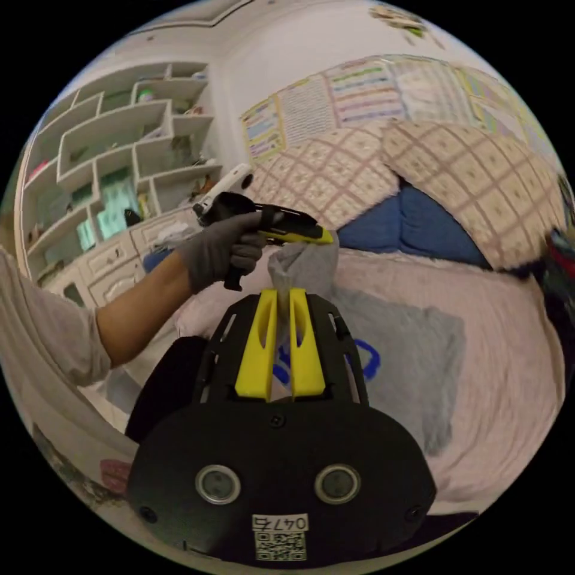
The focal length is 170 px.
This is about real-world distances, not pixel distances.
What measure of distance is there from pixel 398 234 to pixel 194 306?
874 mm

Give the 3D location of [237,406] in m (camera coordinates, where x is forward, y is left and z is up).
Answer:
(0.048, 0.018, -0.039)

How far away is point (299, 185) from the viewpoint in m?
0.77

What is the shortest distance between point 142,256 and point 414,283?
172.0 centimetres

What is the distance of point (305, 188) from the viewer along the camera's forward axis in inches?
29.55

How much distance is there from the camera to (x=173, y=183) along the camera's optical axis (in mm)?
1264

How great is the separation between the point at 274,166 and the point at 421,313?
1.07 metres

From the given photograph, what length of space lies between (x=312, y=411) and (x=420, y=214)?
0.76 metres

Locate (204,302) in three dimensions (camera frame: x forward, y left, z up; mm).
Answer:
(564, 314, -34)

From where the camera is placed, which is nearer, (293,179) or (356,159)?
(356,159)

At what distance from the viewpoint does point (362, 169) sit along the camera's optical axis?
0.58 m

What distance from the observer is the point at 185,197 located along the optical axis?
4.806 feet

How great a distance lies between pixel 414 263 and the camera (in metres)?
0.52

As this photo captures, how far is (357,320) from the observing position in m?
0.35

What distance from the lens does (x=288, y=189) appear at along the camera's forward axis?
0.81 meters

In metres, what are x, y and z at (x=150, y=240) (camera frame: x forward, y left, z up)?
(1.058, 1.162, 0.435)

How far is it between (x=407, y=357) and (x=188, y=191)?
86.11 inches

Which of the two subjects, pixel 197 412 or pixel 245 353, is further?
pixel 245 353

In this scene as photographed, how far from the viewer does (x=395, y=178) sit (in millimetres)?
540

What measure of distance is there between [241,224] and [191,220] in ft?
4.93

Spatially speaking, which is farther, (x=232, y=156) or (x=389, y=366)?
(x=232, y=156)

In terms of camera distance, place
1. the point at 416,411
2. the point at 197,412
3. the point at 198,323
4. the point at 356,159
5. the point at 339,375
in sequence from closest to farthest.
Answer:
the point at 197,412 < the point at 339,375 < the point at 416,411 < the point at 198,323 < the point at 356,159

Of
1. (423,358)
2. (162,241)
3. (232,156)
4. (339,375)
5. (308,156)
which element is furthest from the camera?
(232,156)
